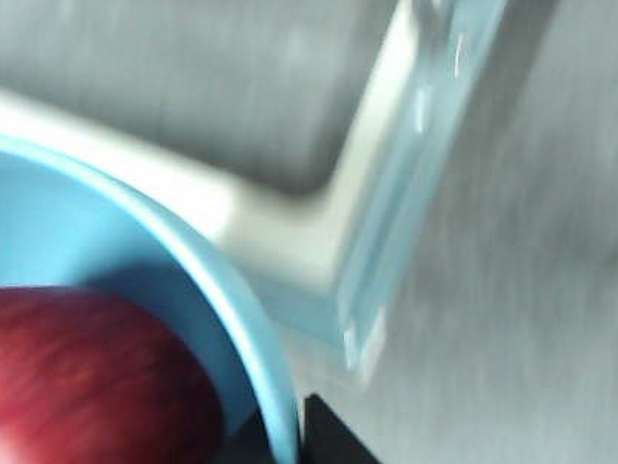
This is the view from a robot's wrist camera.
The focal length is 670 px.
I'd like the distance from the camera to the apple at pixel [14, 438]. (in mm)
102
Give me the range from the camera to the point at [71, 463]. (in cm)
10.3
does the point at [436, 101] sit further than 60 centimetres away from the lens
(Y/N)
N
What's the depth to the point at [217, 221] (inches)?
11.0
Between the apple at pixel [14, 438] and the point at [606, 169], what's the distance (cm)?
20.6
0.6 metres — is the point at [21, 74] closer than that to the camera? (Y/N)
Y
